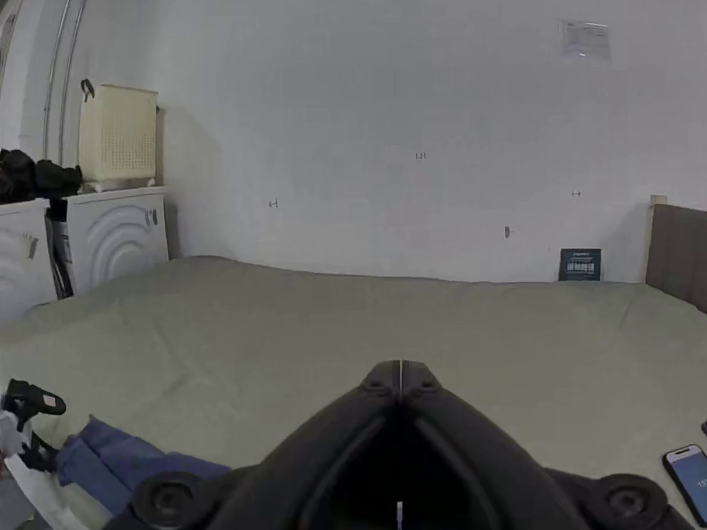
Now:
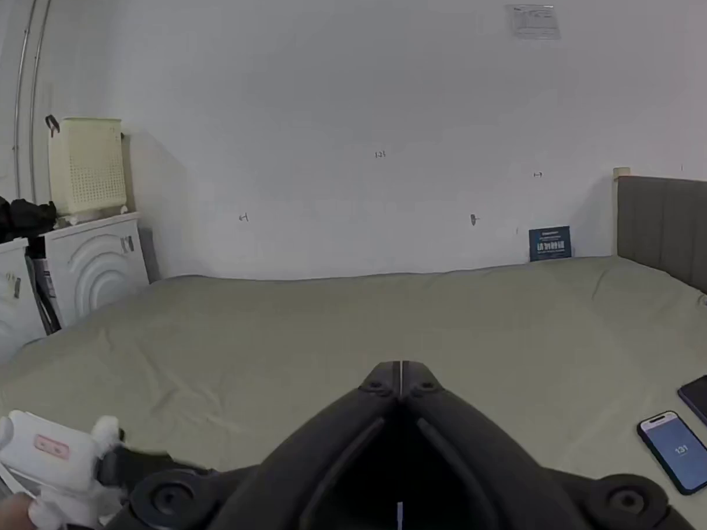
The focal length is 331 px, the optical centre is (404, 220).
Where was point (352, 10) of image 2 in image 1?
[404, 8]
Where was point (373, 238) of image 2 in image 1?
[403, 240]
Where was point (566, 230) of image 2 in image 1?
[597, 253]
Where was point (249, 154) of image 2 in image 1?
[286, 141]
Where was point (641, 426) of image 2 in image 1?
[666, 457]
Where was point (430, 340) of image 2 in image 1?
[458, 351]
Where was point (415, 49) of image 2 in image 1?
[465, 54]
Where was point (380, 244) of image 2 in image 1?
[410, 246]
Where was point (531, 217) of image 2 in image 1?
[564, 236]
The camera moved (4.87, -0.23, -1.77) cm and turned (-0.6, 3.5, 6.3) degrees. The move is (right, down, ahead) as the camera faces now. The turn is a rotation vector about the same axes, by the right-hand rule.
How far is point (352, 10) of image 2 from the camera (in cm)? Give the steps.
Same point in image 1: (404, 8)
Lens distortion: too large to triangulate
Estimated depth: about 118.1 cm
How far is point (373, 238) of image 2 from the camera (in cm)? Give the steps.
Same point in image 1: (403, 240)
Lens distortion: small
Corrected for the turn = (403, 240) rotated by (0.6, -3.5, -6.3) degrees = (385, 238)
Shift in x = 385 - 373 = 12 px
Pixels from centre = 385 - 404 = -19 px
Depth = (focal length * move right - pixels from centre * move ahead) / shift = (331 * 4.87 - (-19) * (-1.77)) / 12 = (1611.97 - 33.63) / 12 = 1578.34 / 12 = 131.5 cm
